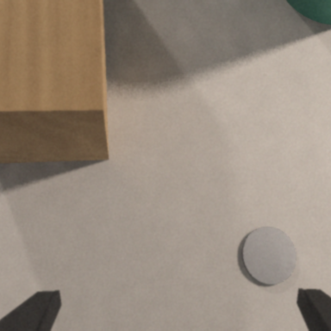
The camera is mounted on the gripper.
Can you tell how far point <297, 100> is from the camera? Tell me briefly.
That's 7.3 in.

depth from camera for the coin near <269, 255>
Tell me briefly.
6.3 in.

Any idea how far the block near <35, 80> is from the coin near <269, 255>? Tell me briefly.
Around 4.6 in.

